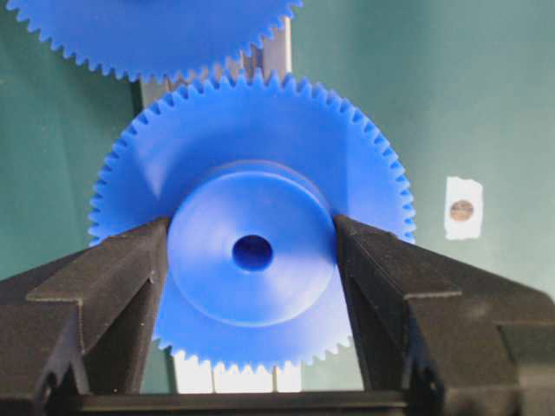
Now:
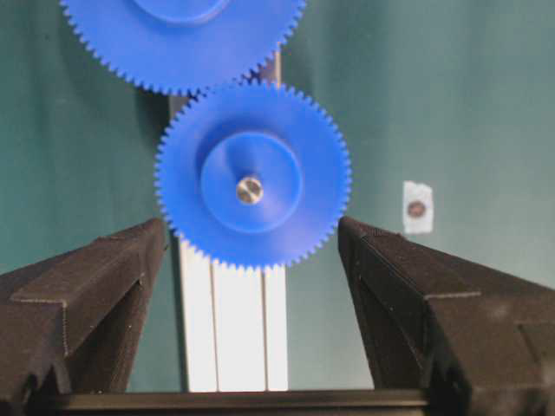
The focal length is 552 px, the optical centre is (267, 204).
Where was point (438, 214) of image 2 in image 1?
[487, 216]
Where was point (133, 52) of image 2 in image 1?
[83, 24]
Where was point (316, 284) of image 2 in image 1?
hidden
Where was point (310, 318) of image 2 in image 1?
hidden
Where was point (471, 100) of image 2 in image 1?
[539, 72]
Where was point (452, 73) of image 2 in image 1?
[517, 37]
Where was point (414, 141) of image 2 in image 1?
[463, 127]
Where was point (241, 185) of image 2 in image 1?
moved
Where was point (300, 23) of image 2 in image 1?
out of view
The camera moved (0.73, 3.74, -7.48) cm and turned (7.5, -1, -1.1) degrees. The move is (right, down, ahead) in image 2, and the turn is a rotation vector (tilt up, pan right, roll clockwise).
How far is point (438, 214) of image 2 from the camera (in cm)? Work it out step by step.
Same point in image 1: (487, 216)
Lens distortion: small
Corrected for the turn = (487, 216) rotated by (-7.5, 1, 1.1) degrees = (500, 294)
Disparity in y = 294 - 214 = 80 px
Pixels from centre = 294 - 204 = 90 px
Depth = (focal length · move down - pixels from centre · move ahead) / disparity = (552 · 3.74 - 90 · (-7.48)) / 80 = (2064.48 - (-673.2)) / 80 = 2737.68 / 80 = 34.2 cm
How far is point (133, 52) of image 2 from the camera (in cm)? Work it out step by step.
Same point in image 1: (83, 24)
Lens distortion: small
Corrected for the turn = (83, 24) rotated by (-7.5, 1, 1.1) degrees = (102, 99)
Disparity in y = 99 - 52 = 47 px
Pixels from centre = 99 - 204 = -105 px
Depth = (focal length · move down - pixels from centre · move ahead) / disparity = (552 · 3.74 - (-105) · (-7.48)) / 47 = (2064.48 - 785.4) / 47 = 1279.08 / 47 = 27.2 cm
